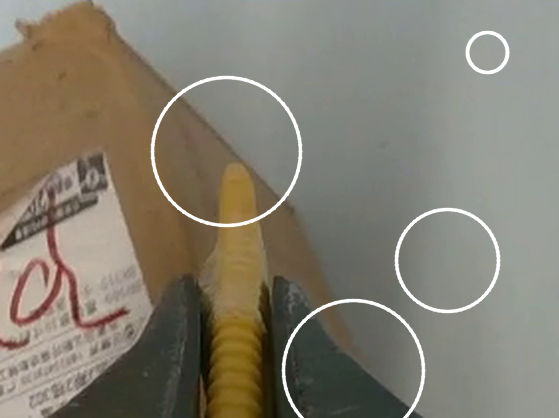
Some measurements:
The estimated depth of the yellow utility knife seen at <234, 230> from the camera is 15.3 cm.
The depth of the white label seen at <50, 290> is 19.7 cm.
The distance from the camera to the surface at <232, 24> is 43.2 cm.
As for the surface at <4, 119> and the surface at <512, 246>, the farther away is the surface at <512, 246>.
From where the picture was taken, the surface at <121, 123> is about 20.7 cm away.
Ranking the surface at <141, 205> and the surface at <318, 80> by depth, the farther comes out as the surface at <318, 80>.
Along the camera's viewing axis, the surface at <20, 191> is 21.0 cm out.
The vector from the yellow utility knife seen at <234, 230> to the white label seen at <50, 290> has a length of 6.9 cm.
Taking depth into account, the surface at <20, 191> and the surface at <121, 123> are 3.4 cm apart.
